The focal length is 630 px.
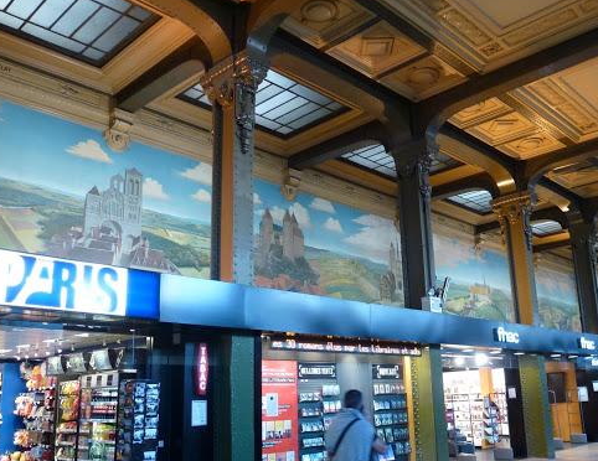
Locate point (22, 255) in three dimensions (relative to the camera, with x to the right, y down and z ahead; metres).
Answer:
(-2.77, 0.26, 6.37)

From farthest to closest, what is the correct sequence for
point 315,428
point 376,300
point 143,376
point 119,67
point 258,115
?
point 376,300 → point 258,115 → point 119,67 → point 315,428 → point 143,376

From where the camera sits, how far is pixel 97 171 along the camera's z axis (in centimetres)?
1135

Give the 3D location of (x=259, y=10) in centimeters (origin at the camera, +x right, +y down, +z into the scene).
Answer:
(-56, -319, 910)

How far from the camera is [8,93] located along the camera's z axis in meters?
10.5

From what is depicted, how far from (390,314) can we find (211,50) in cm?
508

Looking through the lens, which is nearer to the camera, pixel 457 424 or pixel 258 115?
pixel 258 115

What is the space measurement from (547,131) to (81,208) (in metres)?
10.3

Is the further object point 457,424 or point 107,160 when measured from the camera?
point 457,424

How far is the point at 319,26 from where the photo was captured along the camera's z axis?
1017 cm

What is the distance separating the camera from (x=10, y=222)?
10.1 m

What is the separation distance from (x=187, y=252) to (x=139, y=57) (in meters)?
3.74

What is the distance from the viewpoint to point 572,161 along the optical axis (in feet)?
49.9

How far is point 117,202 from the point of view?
37.7 feet

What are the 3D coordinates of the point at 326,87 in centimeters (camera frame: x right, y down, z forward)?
(51, -261, 1137)

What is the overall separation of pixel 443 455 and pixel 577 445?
28.0ft

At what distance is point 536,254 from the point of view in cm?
2441

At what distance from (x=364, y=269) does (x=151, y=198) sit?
250 inches

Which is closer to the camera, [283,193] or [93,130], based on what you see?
[93,130]

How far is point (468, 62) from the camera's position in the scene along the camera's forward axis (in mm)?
11300

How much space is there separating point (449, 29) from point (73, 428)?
864 centimetres

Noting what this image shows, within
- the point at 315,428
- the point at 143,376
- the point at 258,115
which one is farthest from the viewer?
the point at 258,115

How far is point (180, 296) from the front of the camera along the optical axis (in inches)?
297
